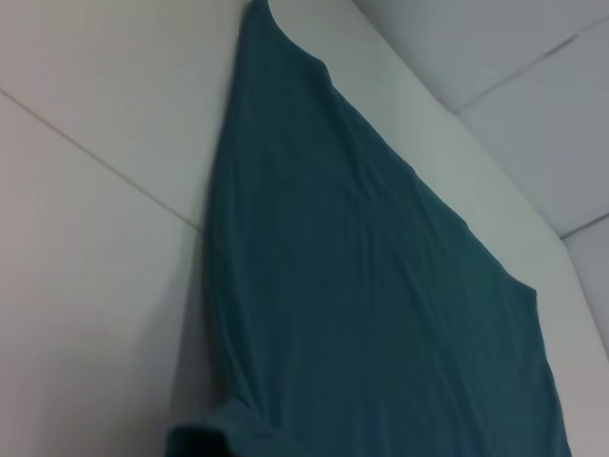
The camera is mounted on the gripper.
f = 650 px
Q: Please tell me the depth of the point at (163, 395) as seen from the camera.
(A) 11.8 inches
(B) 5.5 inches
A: A
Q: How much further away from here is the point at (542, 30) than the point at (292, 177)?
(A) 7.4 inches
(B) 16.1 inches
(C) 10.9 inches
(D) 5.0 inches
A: B
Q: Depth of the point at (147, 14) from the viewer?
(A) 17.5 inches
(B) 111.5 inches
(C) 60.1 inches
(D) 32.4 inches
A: A
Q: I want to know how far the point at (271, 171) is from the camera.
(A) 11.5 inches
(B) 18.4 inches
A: B
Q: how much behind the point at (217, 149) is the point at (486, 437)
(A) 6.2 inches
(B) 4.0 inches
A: B
